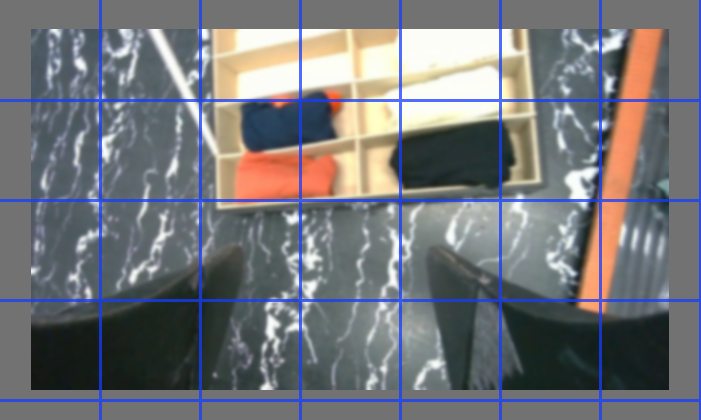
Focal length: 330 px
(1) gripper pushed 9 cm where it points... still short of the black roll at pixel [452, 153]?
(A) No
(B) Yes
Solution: (B)
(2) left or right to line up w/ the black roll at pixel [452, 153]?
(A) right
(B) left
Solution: (A)
